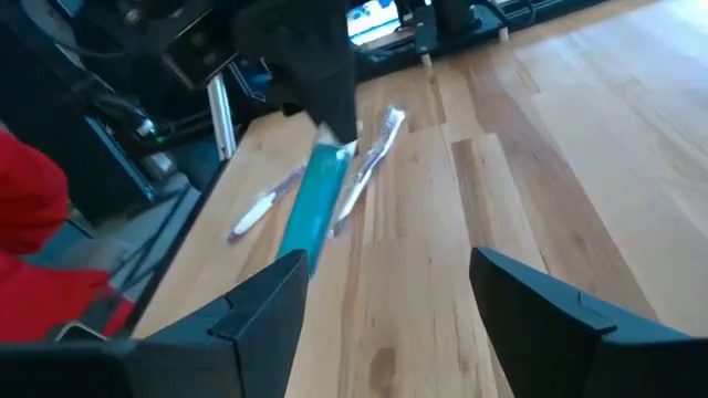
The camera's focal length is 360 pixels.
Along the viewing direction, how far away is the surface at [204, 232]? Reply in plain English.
Its depth is about 41.0 cm.

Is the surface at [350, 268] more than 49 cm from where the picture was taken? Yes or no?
No.

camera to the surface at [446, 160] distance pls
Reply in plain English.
34.2 cm.

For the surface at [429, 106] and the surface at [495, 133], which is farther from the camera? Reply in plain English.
The surface at [429, 106] sits farther back.

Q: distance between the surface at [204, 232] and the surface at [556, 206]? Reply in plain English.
About 35.9 cm, straight-line.

